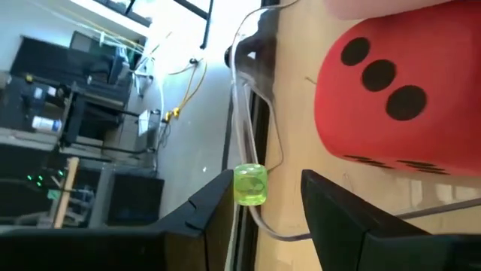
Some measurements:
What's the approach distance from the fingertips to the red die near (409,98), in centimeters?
1.6 centimeters
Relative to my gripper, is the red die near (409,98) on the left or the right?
right
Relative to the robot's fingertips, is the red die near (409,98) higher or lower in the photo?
higher
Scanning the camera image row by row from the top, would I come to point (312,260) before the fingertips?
no
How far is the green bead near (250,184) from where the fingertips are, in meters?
0.007 meters
